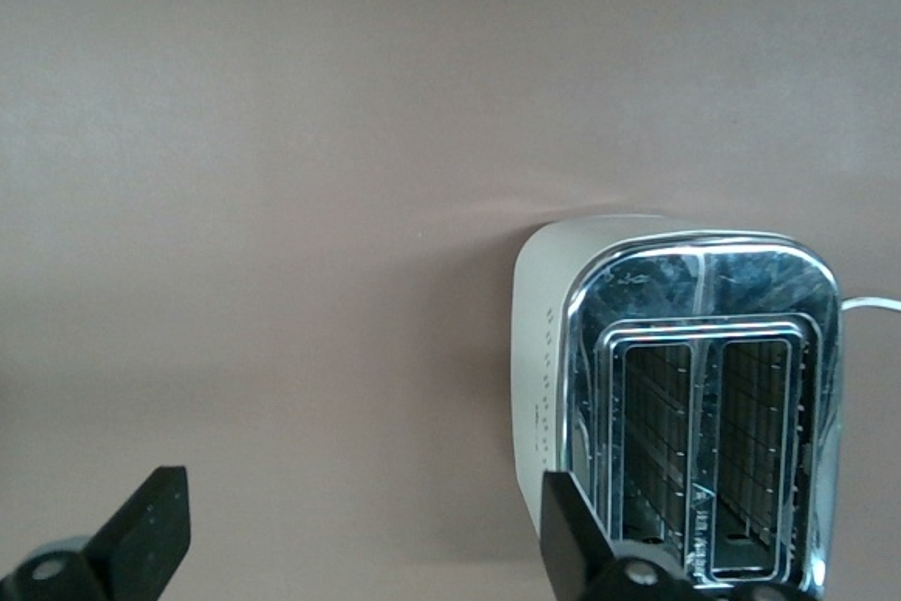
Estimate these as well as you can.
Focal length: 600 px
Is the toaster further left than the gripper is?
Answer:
No
